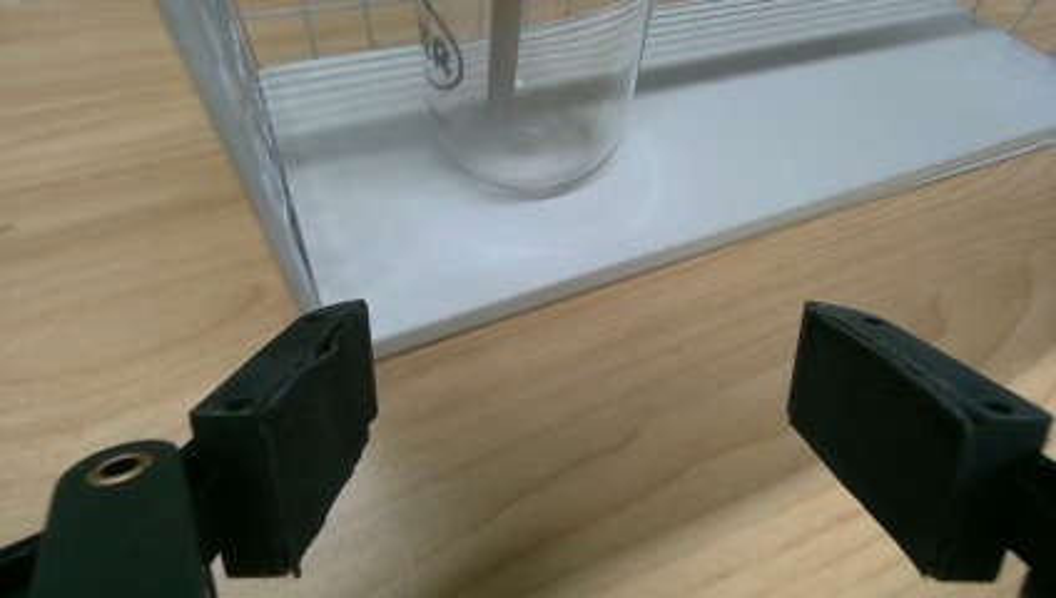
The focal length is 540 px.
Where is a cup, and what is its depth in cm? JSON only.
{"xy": [534, 61], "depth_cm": 14.8}
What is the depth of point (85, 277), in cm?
17.9
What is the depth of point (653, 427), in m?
0.164
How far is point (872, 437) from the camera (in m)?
0.078
